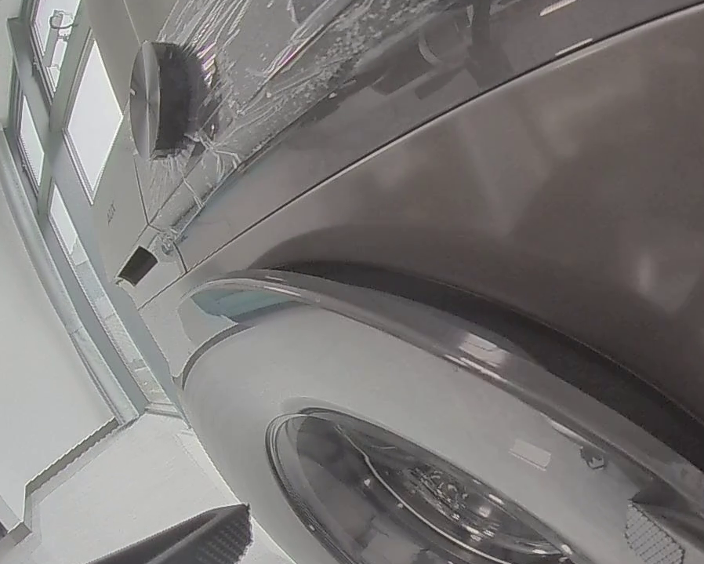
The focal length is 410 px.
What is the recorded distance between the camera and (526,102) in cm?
9.0

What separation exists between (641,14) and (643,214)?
4.7cm

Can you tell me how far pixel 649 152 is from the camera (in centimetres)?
7.5

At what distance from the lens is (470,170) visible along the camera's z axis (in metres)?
0.11

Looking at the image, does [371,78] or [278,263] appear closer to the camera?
[371,78]

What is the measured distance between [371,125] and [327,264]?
6.4cm

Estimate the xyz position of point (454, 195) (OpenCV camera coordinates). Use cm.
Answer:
(3.0, -2.6, 11.6)

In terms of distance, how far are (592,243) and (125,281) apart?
0.42 metres

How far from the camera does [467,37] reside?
9.1 centimetres

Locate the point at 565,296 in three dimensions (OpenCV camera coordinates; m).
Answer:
(0.061, 0.004, 0.106)

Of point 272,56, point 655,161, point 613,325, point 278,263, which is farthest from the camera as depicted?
point 278,263

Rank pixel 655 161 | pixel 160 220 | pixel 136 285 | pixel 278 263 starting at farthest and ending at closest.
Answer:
pixel 136 285 > pixel 160 220 > pixel 278 263 > pixel 655 161

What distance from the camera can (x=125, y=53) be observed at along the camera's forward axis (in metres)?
0.94

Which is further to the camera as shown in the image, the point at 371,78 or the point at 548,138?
the point at 371,78

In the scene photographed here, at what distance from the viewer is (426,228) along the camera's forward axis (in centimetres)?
12.8

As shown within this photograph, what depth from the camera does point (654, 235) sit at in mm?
82

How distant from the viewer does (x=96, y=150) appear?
78.78 inches

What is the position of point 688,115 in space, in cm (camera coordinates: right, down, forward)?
(7.1, -3.8, 6.6)

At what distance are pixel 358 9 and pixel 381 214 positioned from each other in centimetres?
6.5

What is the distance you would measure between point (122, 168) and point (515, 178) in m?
0.29

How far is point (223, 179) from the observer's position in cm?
18.8

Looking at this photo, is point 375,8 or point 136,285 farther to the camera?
point 136,285

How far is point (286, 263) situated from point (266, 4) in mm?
107
